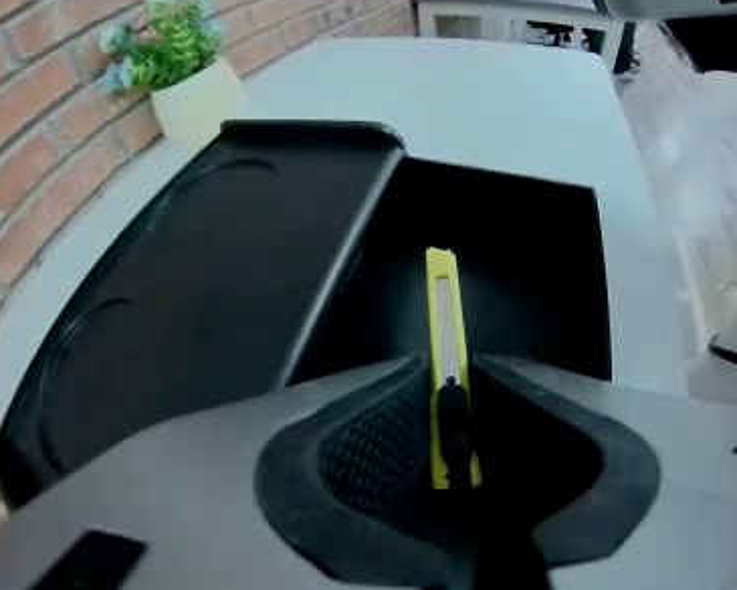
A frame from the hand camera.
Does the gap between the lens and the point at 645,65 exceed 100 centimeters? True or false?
true
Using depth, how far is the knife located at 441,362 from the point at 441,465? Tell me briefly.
approx 4.1 centimeters
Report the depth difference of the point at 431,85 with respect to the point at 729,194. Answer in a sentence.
Depth difference is -52.1 centimeters.
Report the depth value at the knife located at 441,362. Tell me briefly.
Somewhere near 11.9 centimeters.
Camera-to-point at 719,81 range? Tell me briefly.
129.8 centimeters from the camera.
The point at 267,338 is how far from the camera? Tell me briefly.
Approximately 12.0 centimeters.
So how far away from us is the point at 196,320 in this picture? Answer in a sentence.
That's 13.0 centimeters.
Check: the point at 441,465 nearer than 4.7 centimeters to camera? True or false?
false
